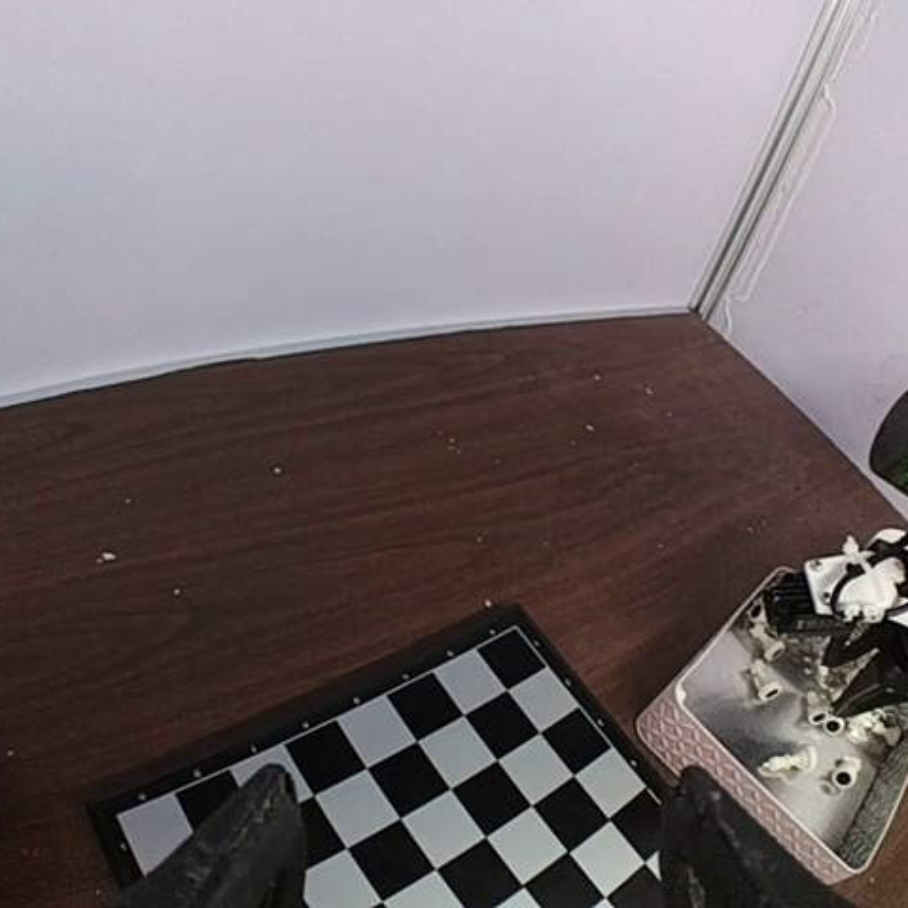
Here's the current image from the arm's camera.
(1) What is the Euclidean distance from the gripper fingertips to the black-and-pale checked board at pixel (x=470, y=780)?
Solution: 241 mm.
